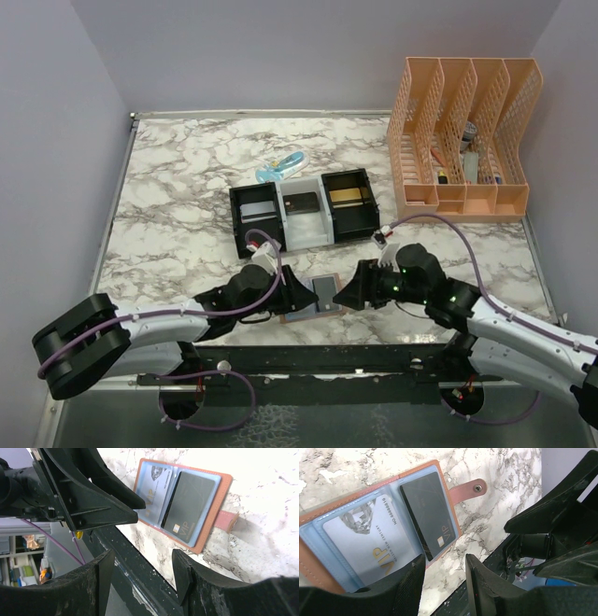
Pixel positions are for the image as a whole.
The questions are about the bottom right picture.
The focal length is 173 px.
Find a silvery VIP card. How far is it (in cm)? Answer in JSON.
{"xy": [367, 542], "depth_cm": 13.6}
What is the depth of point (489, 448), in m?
0.29
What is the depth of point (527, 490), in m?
0.48
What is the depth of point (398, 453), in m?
0.16
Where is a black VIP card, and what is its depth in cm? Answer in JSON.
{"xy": [429, 514], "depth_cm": 18.4}
